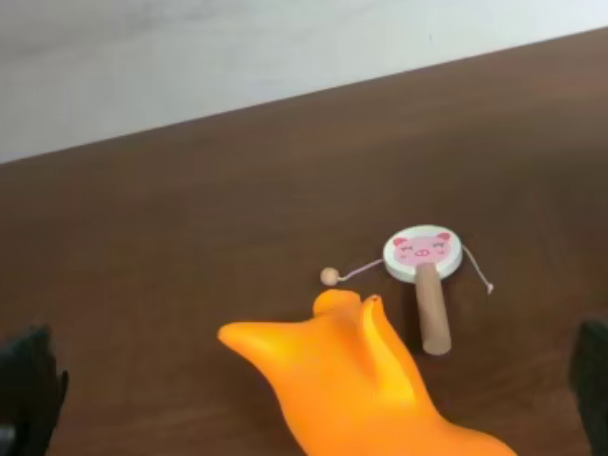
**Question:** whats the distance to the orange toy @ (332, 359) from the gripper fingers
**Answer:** about 0.140 m

